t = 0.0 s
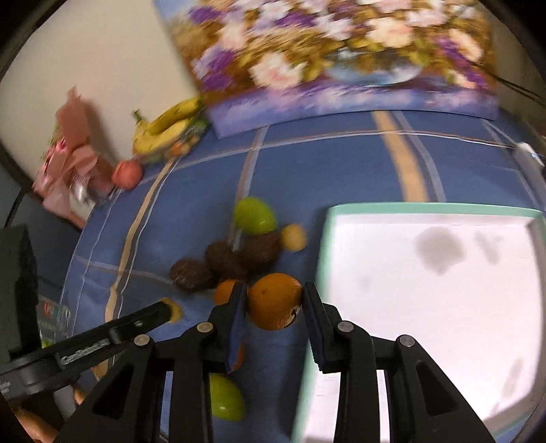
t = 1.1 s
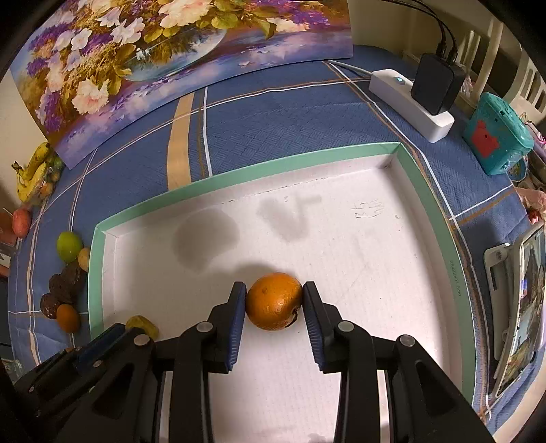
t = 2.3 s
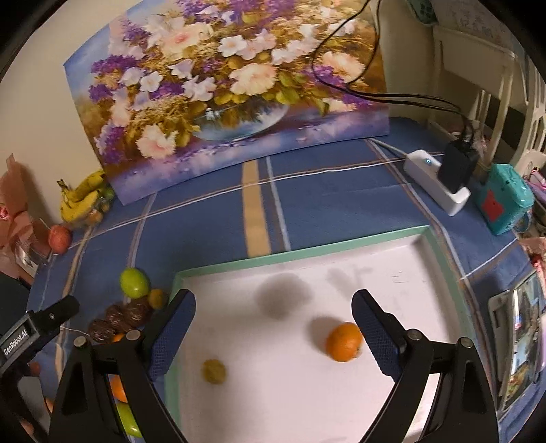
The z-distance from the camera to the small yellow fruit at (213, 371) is 15.1cm.
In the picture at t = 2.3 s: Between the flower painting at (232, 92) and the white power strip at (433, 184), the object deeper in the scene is the flower painting.
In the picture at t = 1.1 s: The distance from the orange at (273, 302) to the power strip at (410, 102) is 24.1cm.
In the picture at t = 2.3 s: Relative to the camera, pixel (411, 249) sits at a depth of 20.0cm.
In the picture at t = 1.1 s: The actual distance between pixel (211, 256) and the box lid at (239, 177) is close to 6.2cm.
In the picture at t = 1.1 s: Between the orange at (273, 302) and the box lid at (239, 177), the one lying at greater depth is the box lid.
